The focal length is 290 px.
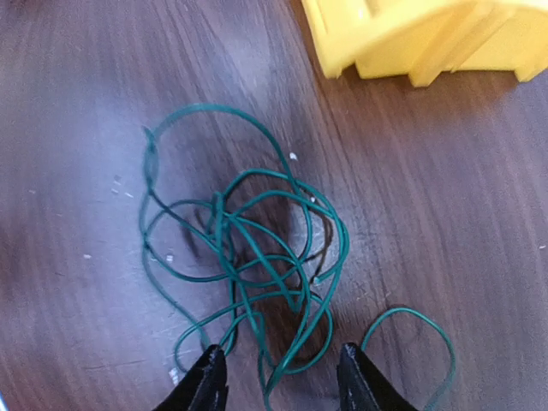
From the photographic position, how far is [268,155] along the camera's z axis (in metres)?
0.130

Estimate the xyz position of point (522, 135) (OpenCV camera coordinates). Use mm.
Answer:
(148, -41, 129)

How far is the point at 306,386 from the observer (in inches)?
4.68

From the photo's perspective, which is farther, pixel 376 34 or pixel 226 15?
pixel 226 15

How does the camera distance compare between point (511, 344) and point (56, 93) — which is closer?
point (511, 344)

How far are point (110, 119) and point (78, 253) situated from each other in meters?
0.073

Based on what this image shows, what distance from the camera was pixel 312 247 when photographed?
0.411 ft

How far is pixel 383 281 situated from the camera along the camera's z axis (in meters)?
0.123

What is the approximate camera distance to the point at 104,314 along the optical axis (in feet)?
0.406

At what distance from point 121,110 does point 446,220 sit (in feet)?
0.577

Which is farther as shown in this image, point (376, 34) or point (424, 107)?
point (424, 107)

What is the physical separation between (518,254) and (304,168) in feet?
0.429

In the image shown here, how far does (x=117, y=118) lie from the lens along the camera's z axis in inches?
5.27

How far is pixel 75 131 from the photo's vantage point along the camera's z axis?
0.134 metres

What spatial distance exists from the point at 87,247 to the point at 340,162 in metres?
0.133

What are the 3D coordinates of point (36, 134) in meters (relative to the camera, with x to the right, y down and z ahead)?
(-0.152, -0.043, 0.135)

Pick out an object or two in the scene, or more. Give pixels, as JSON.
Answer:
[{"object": "tangled green cable", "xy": [248, 257]}]

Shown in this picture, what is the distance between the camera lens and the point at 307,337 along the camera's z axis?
4.78 inches
